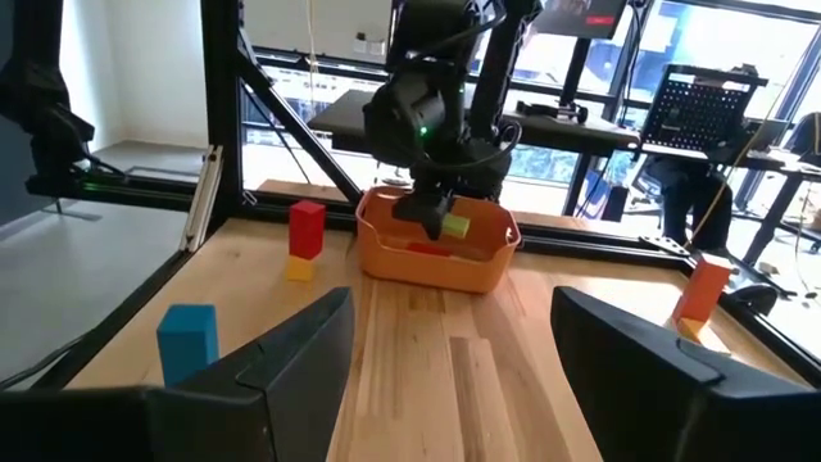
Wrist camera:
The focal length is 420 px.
In a depth visualization where nearer surfaces are drawn brighter, which would appear brighter, the red block near (305, 223) or the blue block near (186, 331)?
Answer:
the blue block
Scanning the camera image from right to left, does the red block near (305, 223) show up earlier than the gripper?
Answer:
no
From the middle of the image, which direction, left or right, should a sideways sweep go so that it meets the blue block near (186, 331) on its way to the border?
Answer:
left
Suppose the lens is sharp at the distance of the red block near (305, 223). Is the blue block near (186, 331) blurry from being behind the focus or in front of the focus?
Answer:
in front of the focus
